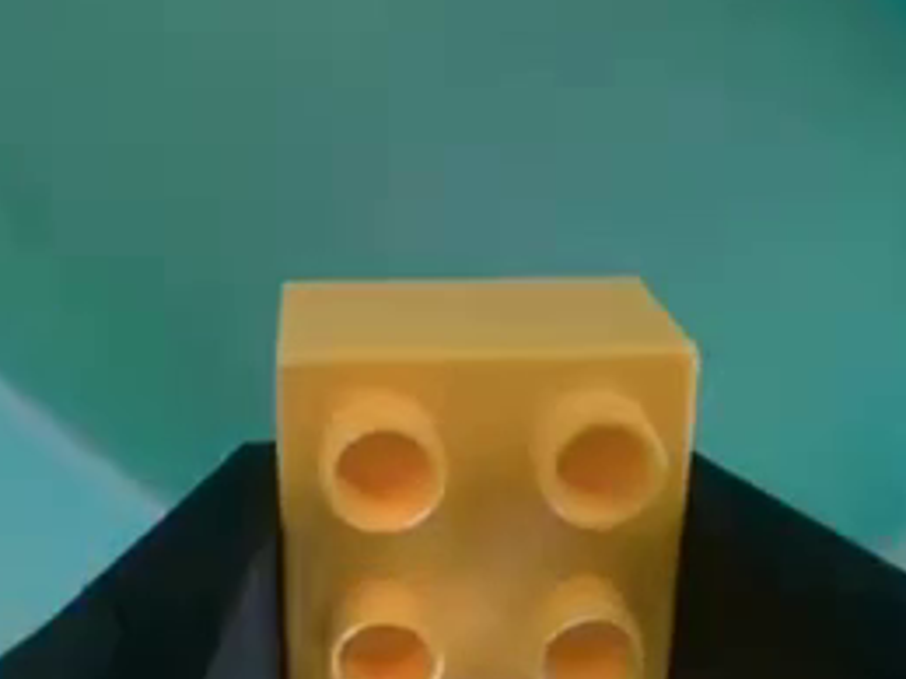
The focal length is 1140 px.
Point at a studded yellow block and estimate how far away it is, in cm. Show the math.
Pixel: (484, 397)
Endpoints: (288, 617), (669, 617)
Size in pixels = 669 − 288 = 381 px
True size ≈ 3.0 cm
Distance from the camera = focal length × true size ÷ size in pixels = 1140 × 3.0 ÷ 381 = 9.0 cm
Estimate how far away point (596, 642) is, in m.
0.09
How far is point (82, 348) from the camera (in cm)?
15.0
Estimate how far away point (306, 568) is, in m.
0.09
